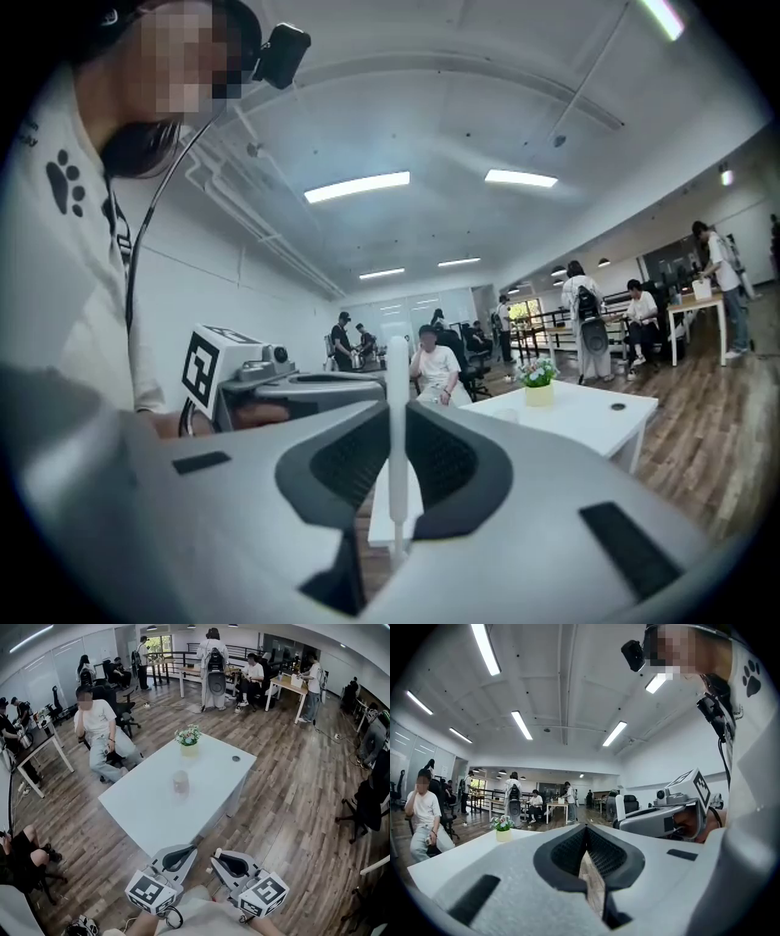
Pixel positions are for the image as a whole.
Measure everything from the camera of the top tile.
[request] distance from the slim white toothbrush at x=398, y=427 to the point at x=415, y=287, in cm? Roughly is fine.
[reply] 550 cm
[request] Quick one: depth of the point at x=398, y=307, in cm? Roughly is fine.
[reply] 543 cm
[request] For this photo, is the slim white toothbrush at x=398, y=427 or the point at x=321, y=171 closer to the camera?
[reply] The slim white toothbrush at x=398, y=427
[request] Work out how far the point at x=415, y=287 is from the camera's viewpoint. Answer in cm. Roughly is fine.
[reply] 552 cm
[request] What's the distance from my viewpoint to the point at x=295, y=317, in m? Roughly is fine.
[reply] 3.49 m
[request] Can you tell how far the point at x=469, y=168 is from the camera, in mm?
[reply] 2551 mm
